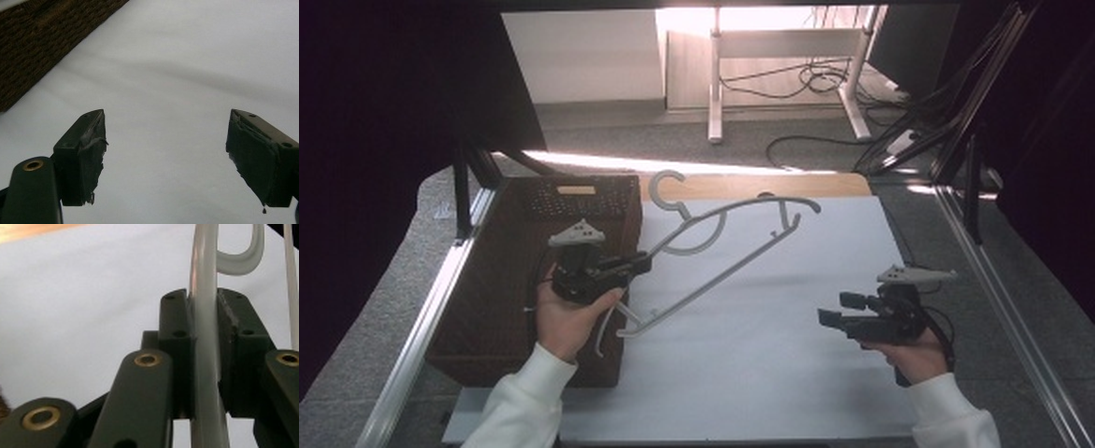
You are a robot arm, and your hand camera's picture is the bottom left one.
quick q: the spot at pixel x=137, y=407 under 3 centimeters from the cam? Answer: no
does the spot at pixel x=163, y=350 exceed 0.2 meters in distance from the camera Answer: no
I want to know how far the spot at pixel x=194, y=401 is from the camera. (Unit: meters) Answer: 0.092 meters
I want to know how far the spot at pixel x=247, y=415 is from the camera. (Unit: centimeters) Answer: 9.0 centimeters
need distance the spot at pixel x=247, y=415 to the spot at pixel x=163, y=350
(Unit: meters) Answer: 0.033 meters
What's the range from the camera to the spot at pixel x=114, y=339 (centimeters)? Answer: 32.9 centimeters
